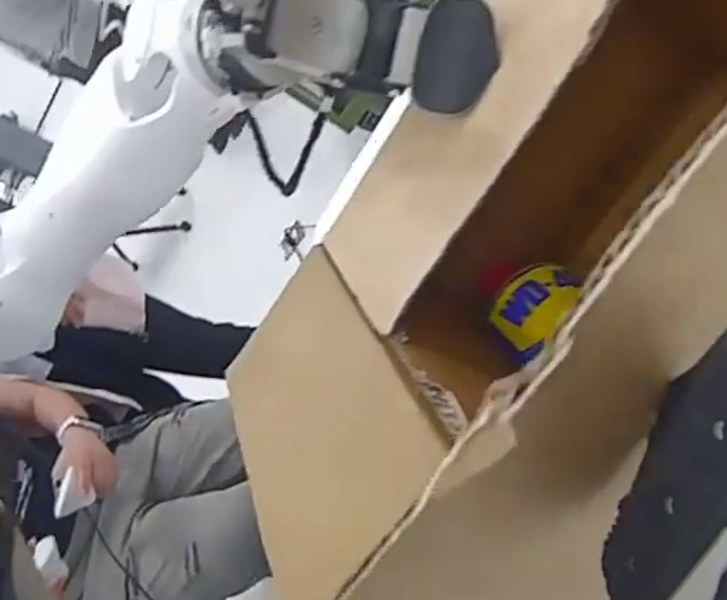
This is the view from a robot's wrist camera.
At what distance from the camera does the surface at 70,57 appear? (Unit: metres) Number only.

2.67

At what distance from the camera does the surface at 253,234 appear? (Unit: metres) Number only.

2.81

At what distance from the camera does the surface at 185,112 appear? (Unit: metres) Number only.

0.45

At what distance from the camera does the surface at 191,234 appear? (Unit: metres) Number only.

3.41

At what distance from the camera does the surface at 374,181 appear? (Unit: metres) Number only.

0.41

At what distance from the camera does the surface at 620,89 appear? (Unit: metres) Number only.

0.42

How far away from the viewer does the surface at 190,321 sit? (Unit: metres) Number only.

1.43

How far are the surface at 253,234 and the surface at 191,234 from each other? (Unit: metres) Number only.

0.73

